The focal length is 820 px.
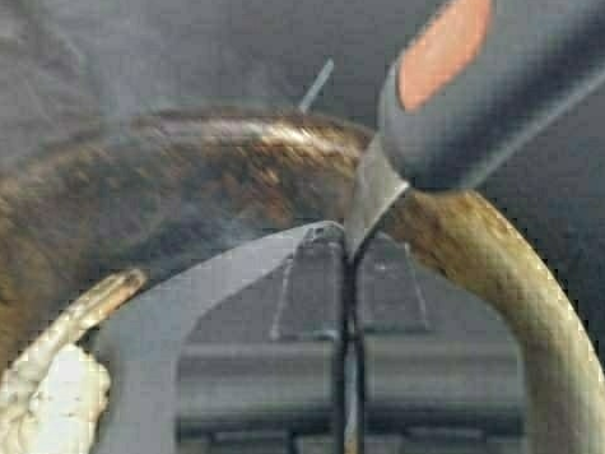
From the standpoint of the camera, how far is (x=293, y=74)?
12.93 inches

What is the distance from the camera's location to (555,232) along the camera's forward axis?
267 mm

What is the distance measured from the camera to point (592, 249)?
261mm

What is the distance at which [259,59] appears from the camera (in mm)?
336

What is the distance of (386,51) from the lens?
32.4 cm

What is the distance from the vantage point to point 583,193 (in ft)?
0.888

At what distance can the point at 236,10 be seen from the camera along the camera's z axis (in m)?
0.351

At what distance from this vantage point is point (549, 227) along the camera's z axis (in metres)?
0.269

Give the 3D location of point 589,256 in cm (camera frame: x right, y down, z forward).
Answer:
(9.4, 1.0, 26.0)

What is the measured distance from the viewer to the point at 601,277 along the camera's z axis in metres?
0.256
